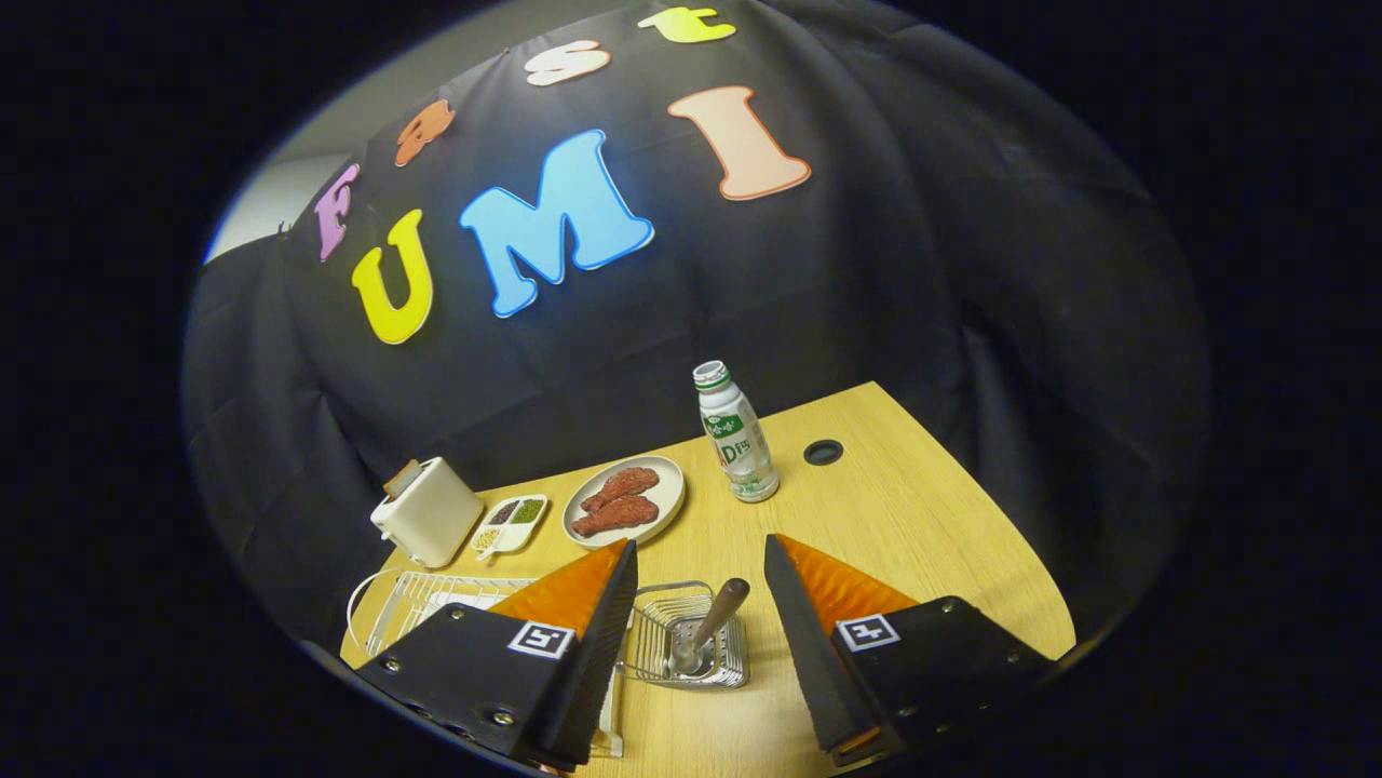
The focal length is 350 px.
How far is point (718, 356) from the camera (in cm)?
58.5
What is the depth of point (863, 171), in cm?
43.4
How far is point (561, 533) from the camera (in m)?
0.48
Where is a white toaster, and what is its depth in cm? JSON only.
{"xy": [428, 513], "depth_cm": 47.0}
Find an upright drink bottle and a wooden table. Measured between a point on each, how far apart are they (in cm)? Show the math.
Upright drink bottle: pixel (736, 432), depth ~ 35.5 cm
Wooden table: pixel (918, 530), depth ~ 26.8 cm
Offset across the image ~ 19.7 cm
Depth offset = 35.5 - 26.8 = 8.7 cm
Straight-line distance = sqrt(offset across the image**2 + depth offset**2) = sqrt(19.7**2 + 8.7**2) = 21.5 cm
